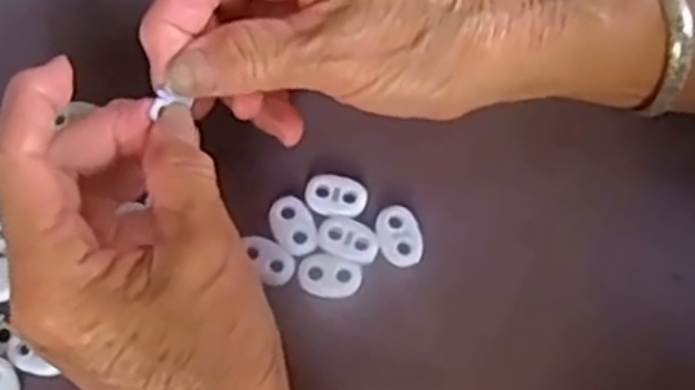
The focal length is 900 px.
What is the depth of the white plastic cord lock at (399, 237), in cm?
32.7
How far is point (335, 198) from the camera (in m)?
0.329
